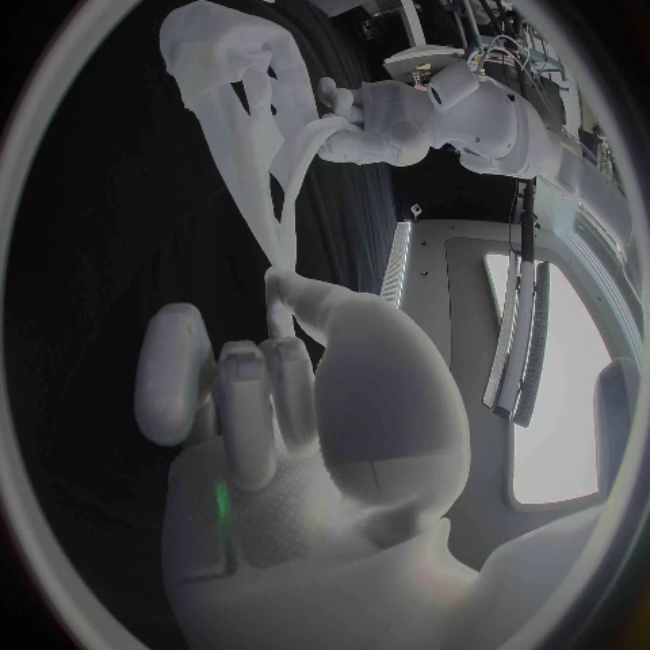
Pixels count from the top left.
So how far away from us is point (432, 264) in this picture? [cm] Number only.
199.0

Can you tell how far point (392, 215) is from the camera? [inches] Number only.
88.9

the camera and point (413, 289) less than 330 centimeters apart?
yes

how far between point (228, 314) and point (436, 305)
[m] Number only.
1.910

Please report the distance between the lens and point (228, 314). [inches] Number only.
19.0

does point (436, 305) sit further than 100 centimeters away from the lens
yes

